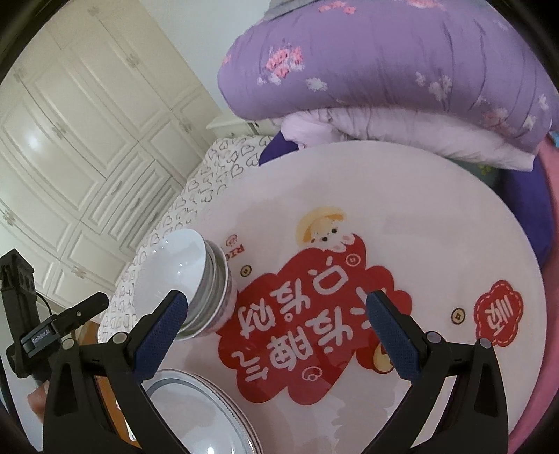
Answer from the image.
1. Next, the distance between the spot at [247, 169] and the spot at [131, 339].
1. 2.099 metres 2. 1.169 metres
2
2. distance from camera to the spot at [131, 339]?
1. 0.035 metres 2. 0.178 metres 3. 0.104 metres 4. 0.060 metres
4
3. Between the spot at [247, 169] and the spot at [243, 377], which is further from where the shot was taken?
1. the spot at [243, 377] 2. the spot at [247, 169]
2
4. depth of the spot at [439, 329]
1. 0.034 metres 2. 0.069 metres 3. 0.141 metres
3
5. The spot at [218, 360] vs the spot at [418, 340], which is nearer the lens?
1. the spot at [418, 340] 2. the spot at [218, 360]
1
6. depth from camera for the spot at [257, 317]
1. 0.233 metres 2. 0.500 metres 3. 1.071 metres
1
